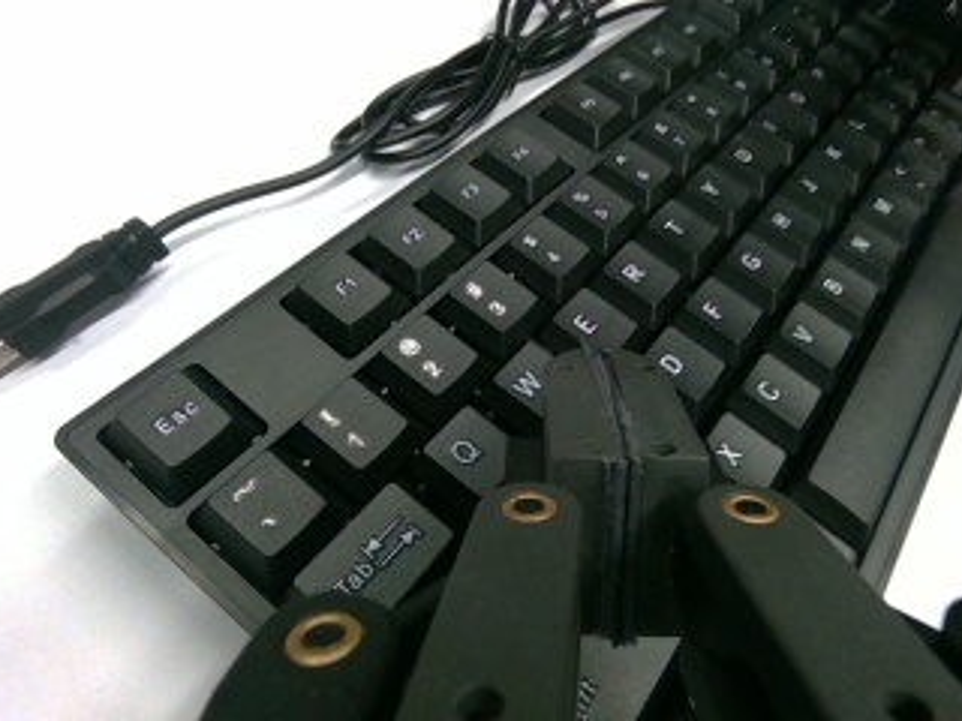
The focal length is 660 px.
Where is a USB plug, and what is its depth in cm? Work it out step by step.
Location: (52, 304)
Endpoints: (31, 281), (68, 336)
Span in the image = sqrt((68 - 31)**2 + (336 - 281)**2) = 66 px
Physical span ~ 1.3 cm
Depth = focal length * physical span / span in the image = 660 * 1.3 / 66 = 13.0 cm
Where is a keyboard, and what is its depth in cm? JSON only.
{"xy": [738, 211], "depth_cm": 16.2}
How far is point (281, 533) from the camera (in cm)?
10.1
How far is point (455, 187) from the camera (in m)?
0.15
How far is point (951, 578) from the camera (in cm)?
13.8
